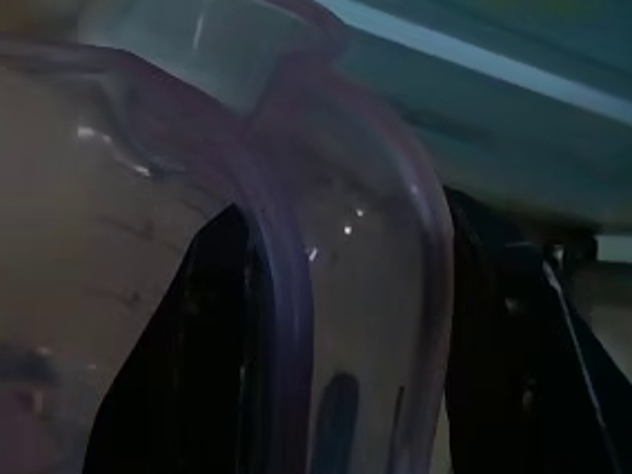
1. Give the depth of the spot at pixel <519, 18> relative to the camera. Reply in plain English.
Somewhere near 45.0 cm.
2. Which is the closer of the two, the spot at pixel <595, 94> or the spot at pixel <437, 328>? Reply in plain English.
The spot at pixel <437, 328> is closest.
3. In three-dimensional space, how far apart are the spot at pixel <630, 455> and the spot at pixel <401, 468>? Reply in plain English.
My estimate is 3.0 cm.
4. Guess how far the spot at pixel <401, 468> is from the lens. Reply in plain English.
Its depth is about 9.6 cm.
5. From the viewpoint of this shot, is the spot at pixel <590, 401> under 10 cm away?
Yes
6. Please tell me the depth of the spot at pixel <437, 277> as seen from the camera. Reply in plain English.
That's 9.0 cm.
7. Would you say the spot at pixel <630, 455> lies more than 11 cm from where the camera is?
No
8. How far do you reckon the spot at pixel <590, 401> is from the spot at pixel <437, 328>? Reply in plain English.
2.0 cm or so.
